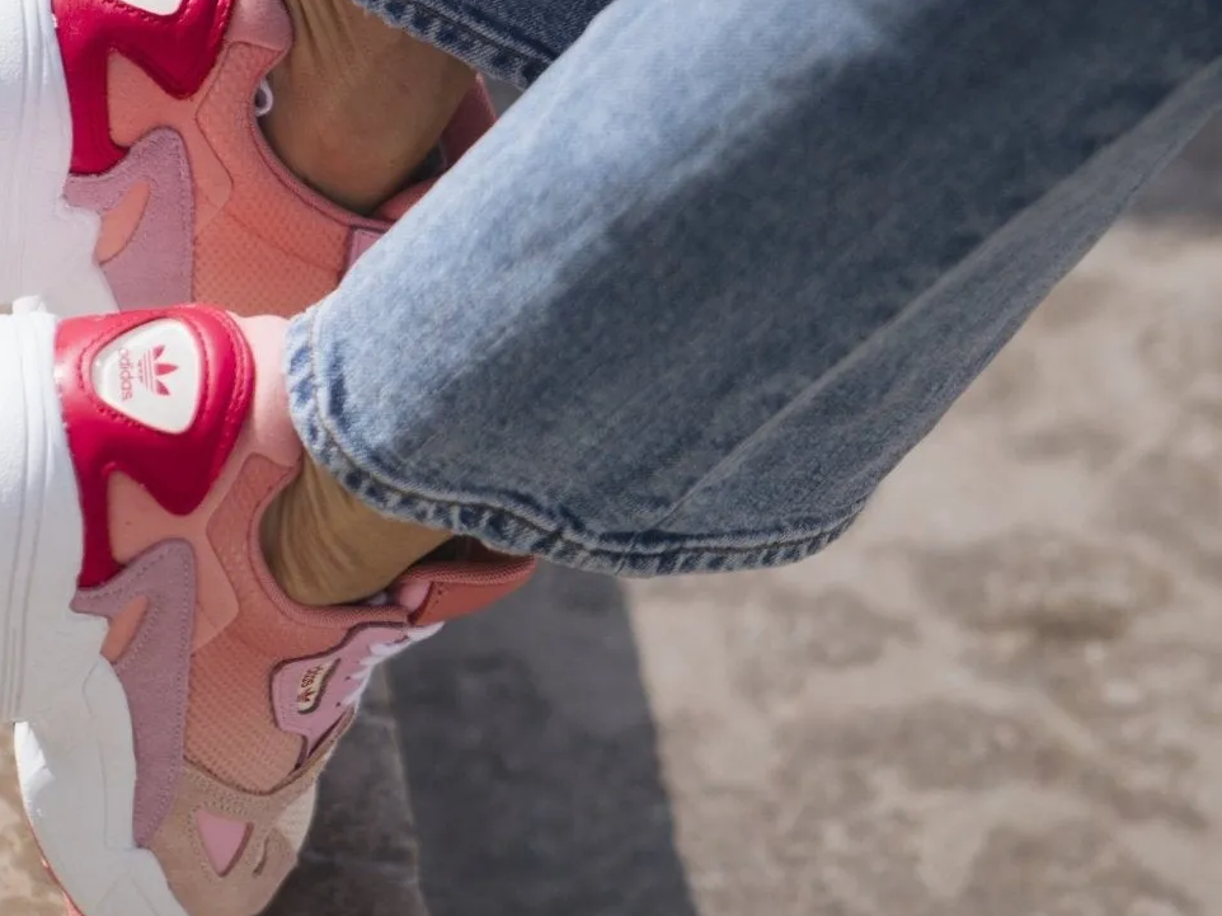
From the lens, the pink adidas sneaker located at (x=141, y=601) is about 109.4 centimetres away.
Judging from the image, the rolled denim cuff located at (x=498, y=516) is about 15.5 centimetres long.
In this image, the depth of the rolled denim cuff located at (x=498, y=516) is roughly 99.8 centimetres.
